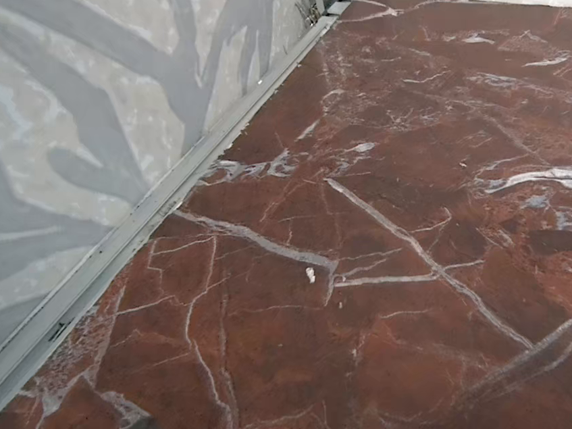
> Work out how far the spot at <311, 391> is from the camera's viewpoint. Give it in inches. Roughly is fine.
8 in
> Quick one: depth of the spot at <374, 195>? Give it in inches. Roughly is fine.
10 in
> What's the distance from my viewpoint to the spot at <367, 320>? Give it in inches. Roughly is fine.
8 in
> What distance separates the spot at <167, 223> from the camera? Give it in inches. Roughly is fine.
11 in
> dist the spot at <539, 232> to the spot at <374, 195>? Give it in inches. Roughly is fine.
4 in
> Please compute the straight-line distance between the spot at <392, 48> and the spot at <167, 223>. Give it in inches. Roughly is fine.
8 in
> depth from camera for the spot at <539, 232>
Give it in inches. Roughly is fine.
8 in
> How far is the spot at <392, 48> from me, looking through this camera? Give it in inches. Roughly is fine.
14 in
